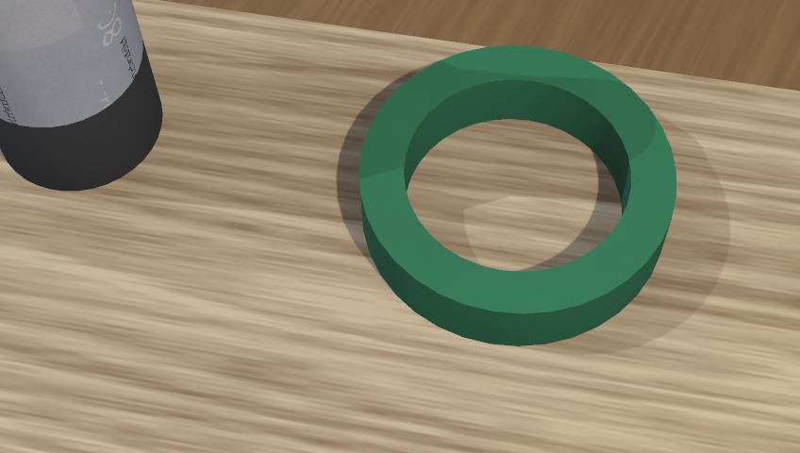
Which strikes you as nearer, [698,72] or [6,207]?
[6,207]

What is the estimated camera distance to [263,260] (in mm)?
457

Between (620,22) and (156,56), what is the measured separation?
15.97 inches

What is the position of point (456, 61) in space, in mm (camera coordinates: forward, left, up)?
(469, -20, 58)

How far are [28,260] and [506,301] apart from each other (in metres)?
0.166

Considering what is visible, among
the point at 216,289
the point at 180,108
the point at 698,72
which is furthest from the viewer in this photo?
the point at 698,72

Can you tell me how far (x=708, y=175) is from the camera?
0.472m

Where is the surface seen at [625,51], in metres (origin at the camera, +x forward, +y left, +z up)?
(0.819, -0.139, 0.108)

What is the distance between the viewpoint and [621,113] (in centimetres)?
45.6

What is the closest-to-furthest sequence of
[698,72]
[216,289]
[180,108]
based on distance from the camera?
[216,289], [180,108], [698,72]

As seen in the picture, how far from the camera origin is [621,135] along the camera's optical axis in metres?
0.452

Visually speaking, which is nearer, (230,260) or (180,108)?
(230,260)

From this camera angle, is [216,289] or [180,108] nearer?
[216,289]

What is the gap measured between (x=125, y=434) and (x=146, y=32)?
16.3 centimetres

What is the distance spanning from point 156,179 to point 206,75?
48 mm

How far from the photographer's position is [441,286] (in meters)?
0.424

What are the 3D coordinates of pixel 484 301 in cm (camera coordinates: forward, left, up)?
(42.1, -2.7, -2.4)

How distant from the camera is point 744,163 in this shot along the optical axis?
18.65 inches

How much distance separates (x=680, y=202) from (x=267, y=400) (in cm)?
15.9

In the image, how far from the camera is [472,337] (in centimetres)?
43.9

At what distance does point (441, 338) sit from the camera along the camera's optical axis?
17.37 inches

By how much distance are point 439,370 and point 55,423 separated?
0.125m

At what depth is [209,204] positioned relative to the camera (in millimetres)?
469
